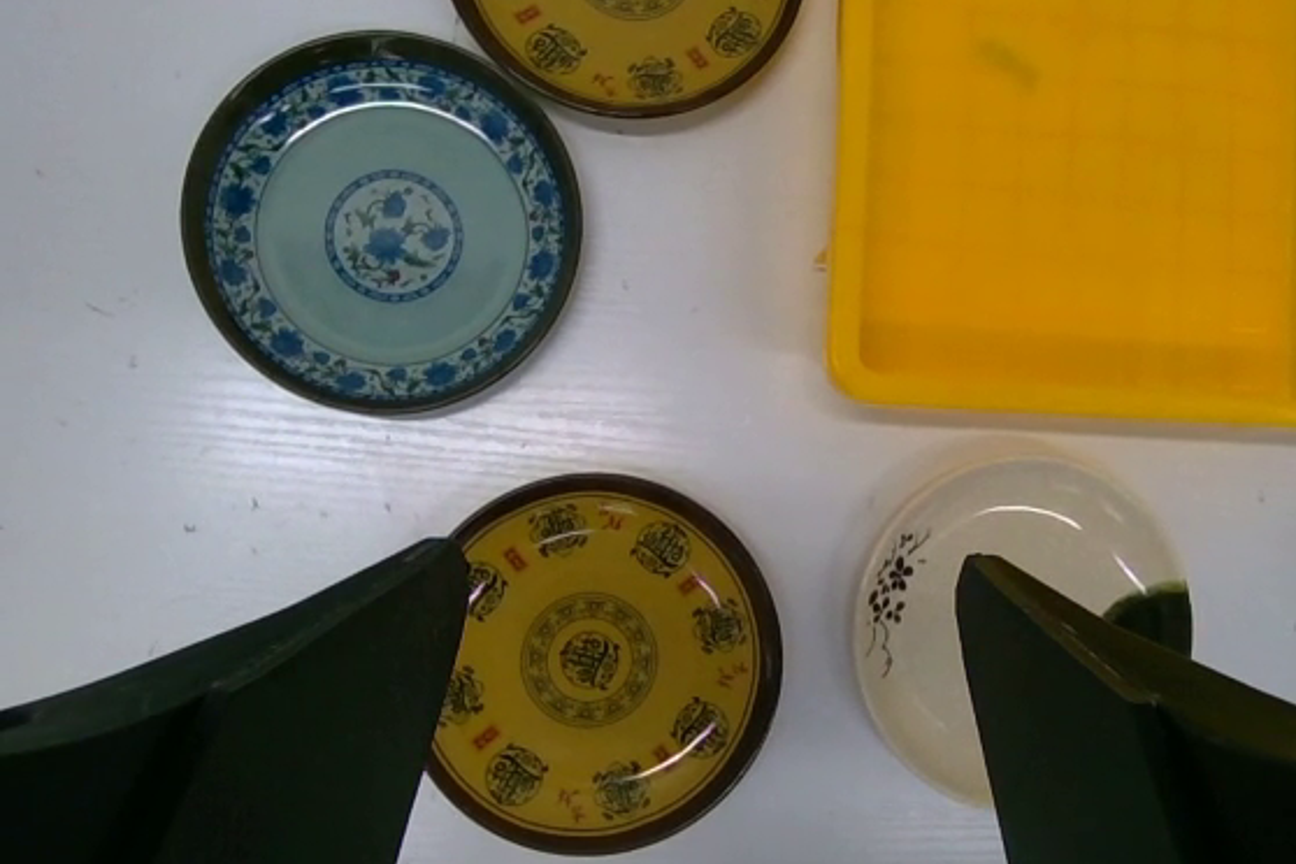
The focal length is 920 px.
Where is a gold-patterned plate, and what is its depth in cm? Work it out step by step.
Position in the image: (612, 697)
Edge pixels: (590, 854), (632, 480)
Span in pixels = √((632 - 590)² + (854 - 480)²) = 376 px
Physical span ≈ 15.1 cm
Distance from the camera = focal length · physical span / span in pixels = 920 · 15.1 / 376 = 36.9 cm
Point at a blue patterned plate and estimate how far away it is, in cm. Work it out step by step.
Position in the image: (384, 212)
Edge pixels: (241, 83), (519, 361)
Span in pixels = √((519 - 241)² + (361 - 83)²) = 393 px
Physical span ≈ 15.1 cm
Distance from the camera = focal length · physical span / span in pixels = 920 · 15.1 / 393 = 35.3 cm
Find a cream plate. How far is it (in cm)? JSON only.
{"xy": [1039, 512], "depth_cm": 40.4}
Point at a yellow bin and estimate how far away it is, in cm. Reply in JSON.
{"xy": [1132, 177], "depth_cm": 41.4}
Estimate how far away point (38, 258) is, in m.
0.353
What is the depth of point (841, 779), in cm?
39.0
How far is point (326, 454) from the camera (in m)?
0.366
